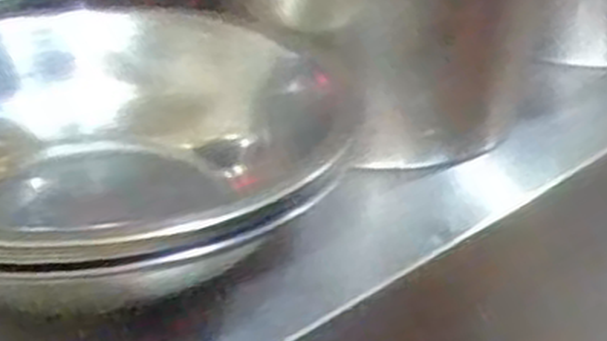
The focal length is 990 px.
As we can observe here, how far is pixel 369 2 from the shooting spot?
1.188 feet

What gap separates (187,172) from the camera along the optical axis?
1.169 ft

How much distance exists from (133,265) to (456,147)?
0.18m

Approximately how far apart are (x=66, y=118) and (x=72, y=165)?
0.02 m

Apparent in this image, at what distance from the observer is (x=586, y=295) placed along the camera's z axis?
75.4cm

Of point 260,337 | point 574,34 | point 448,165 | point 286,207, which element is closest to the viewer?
point 286,207

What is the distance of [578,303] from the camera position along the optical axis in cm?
76.1

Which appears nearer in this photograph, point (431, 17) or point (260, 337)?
point (260, 337)

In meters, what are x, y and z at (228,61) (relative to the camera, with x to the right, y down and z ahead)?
(-0.028, -0.041, 0.374)

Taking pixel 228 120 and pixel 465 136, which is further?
pixel 465 136

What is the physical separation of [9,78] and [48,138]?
0.089 ft

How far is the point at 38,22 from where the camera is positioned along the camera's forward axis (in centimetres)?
38.5

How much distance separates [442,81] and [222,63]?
0.08 meters

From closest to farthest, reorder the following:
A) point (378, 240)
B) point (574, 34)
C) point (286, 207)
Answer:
1. point (286, 207)
2. point (378, 240)
3. point (574, 34)

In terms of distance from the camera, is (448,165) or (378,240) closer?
(378,240)

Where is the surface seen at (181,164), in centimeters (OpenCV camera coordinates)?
(-4.4, -0.2, 35.8)

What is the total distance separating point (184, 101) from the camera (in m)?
0.37

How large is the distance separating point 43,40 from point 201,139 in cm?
7.5

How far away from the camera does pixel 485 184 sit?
384mm

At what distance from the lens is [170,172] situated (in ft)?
1.17

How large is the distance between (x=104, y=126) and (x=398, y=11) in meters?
0.12

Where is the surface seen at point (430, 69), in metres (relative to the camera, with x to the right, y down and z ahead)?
(0.048, -0.038, 0.371)

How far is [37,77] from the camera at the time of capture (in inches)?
14.77
